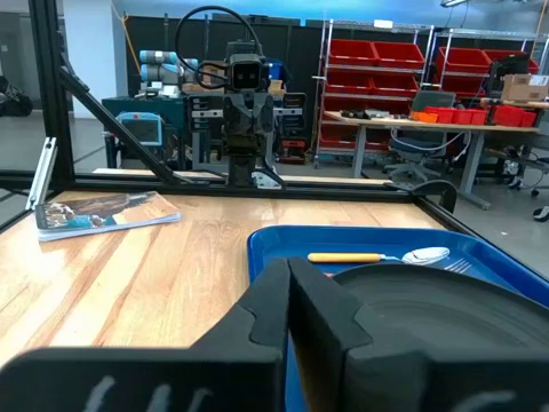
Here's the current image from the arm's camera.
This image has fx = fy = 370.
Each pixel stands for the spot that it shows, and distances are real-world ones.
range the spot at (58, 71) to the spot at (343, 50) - 375 cm.
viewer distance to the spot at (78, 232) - 51 cm.
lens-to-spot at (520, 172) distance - 391 cm.
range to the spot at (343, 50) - 394 cm.
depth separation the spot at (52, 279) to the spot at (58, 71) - 24 cm.
